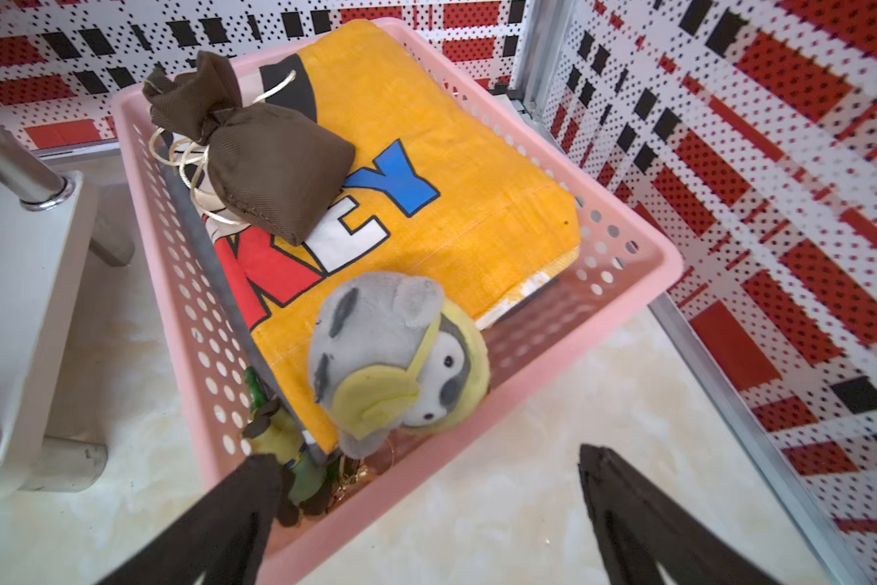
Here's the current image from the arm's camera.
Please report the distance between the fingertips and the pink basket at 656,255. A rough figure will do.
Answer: 18 cm away.
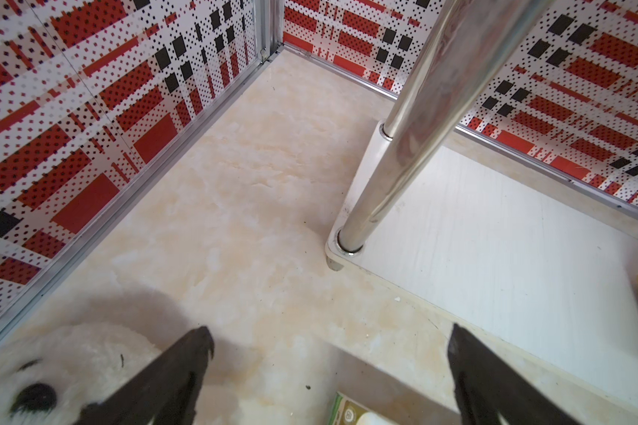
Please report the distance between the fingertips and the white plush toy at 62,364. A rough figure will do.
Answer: 19 cm away.
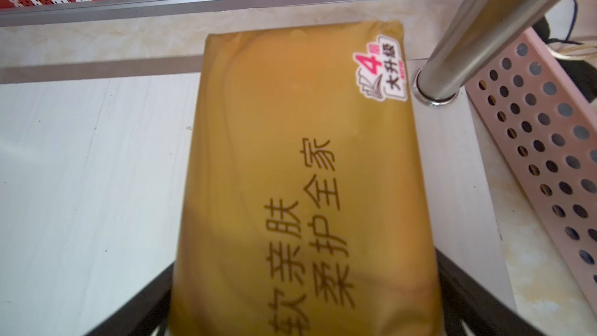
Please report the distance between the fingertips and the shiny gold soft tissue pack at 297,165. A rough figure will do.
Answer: 5 cm away.
